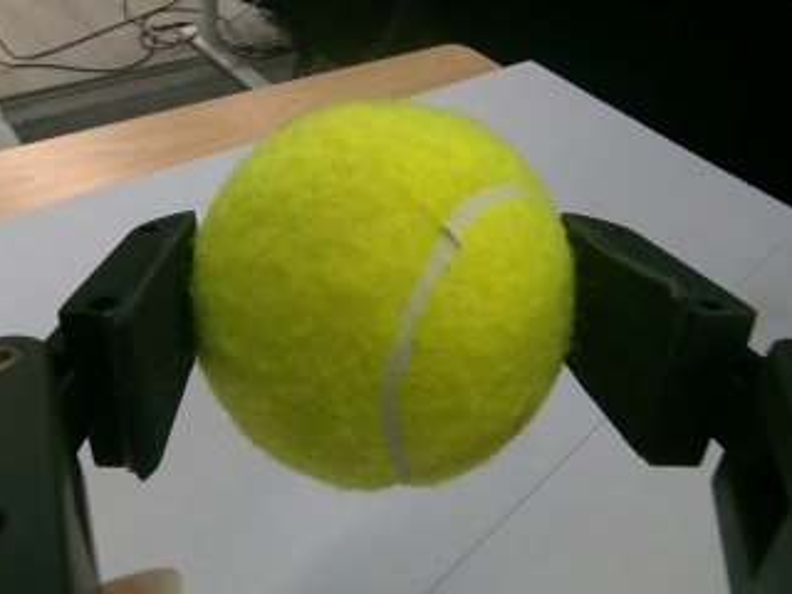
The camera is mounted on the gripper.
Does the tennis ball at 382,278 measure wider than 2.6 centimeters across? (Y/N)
Y
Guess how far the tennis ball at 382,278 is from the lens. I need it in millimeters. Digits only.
63
